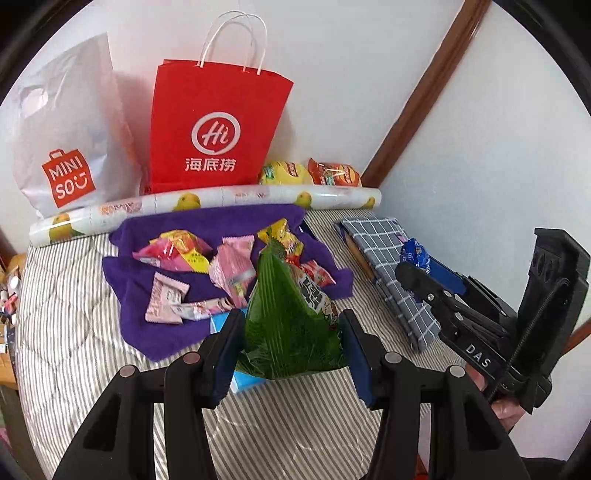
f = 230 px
<question>How far does the surface at x=378, y=395 sit from the surface at x=263, y=434? Answer in a sentence.</question>
<answer>From the surface at x=263, y=434 to the surface at x=378, y=395 it is 24.5 centimeters.</answer>
<question>What distance separates the surface at x=160, y=356 from the camera? Answer in a sentence.</question>
<answer>The distance between the lens and the surface at x=160, y=356 is 23.2 centimeters.</answer>
<question>Can you estimate how far the surface at x=110, y=304 is from the surface at x=160, y=356? Answer in a sentence.</question>
<answer>The direct distance between the surface at x=160, y=356 and the surface at x=110, y=304 works out to 11.0 centimeters.</answer>
